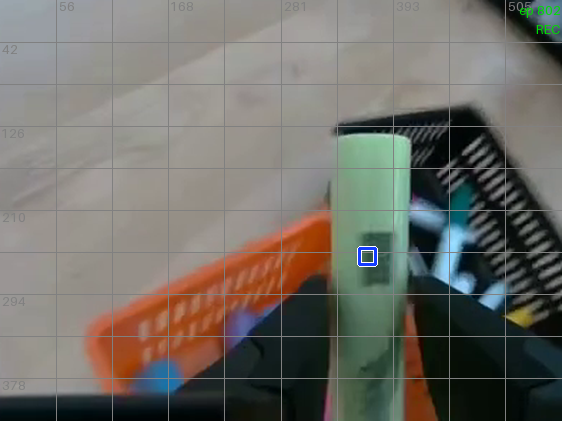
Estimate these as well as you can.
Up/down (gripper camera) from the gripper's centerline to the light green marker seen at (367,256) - Up
